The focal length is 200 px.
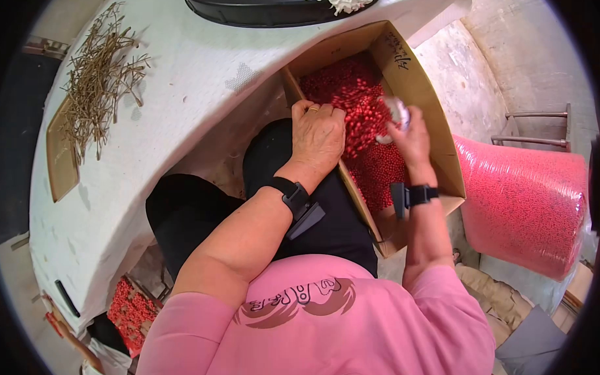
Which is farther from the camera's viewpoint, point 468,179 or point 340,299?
point 468,179

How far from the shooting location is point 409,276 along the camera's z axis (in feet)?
0.968

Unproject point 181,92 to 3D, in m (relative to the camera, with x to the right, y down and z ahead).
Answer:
(-0.130, -0.104, 0.175)

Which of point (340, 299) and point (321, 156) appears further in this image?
point (321, 156)

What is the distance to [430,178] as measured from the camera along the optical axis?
0.316 m

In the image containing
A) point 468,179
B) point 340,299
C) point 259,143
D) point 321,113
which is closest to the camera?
point 340,299

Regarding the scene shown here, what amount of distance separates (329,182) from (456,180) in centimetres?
31.1

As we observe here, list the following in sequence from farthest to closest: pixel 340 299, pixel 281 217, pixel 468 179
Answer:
pixel 468 179, pixel 281 217, pixel 340 299

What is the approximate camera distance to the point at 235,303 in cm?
18.4

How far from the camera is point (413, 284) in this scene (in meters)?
0.248

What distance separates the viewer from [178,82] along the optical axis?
0.173 meters

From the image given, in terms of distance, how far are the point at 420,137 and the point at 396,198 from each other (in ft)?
0.432

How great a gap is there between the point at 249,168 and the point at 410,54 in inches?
15.93

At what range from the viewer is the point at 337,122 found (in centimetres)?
27.9

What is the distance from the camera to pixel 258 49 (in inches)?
6.74

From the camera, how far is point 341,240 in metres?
0.316

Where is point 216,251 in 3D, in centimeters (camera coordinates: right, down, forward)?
(-9.5, 7.4, 20.9)

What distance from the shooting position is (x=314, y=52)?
0.318 meters

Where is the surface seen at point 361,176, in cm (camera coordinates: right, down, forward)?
(18.6, -3.4, 58.5)

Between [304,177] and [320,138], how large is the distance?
63 millimetres

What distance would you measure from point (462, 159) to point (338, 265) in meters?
0.975

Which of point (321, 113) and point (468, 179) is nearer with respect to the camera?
point (321, 113)

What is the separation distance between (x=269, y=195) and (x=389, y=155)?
45.8 centimetres
